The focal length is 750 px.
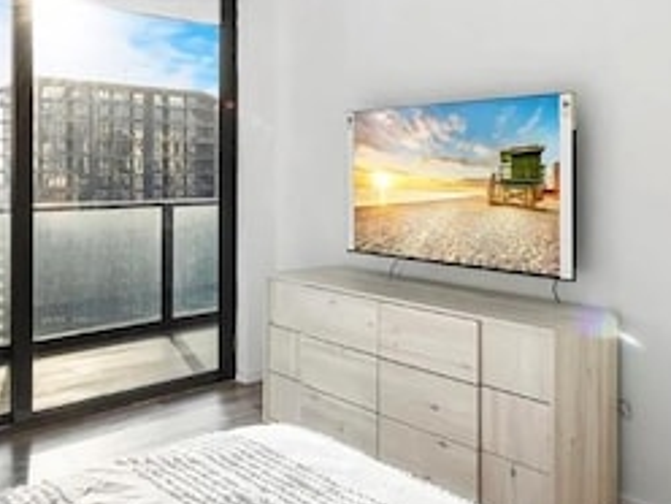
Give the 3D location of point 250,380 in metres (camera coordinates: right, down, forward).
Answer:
(-0.48, 0.71, 4.43)

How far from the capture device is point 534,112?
283 cm

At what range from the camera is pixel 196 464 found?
1695mm

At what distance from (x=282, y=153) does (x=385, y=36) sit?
1.07 metres

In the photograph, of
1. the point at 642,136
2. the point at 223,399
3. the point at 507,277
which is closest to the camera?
the point at 642,136

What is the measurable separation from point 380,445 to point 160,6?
2.49m

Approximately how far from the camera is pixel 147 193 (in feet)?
13.3

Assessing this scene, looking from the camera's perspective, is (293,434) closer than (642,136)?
Yes

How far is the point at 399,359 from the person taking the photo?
305cm

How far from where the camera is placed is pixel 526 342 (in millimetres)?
2584

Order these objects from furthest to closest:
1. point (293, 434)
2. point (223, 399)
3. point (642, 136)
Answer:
point (223, 399) → point (642, 136) → point (293, 434)

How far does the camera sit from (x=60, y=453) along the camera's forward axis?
3.39 metres

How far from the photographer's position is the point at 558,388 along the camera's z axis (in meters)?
2.53

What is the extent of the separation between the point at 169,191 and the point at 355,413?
167cm

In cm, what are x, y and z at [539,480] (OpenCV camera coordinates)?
(68, 74, 260)

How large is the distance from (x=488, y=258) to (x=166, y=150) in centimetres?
191

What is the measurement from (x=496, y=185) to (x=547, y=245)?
1.06 ft

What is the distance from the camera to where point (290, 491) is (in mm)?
1552

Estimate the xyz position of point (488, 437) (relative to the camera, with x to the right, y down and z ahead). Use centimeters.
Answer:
(54, 64, 274)

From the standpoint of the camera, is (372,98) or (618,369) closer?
(618,369)

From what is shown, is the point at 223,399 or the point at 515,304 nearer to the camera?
the point at 515,304

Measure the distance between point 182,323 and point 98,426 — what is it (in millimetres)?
858

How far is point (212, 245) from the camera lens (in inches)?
171
